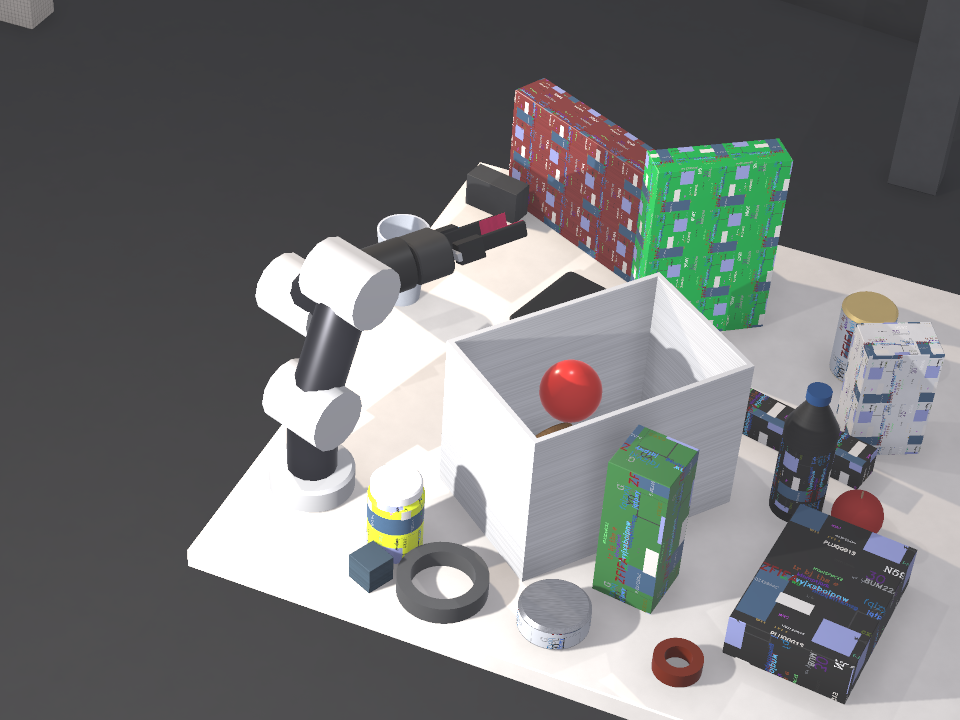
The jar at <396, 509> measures 0.06 metres across.
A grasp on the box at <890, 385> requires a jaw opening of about 0.11 metres.
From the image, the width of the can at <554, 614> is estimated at 0.08 metres.
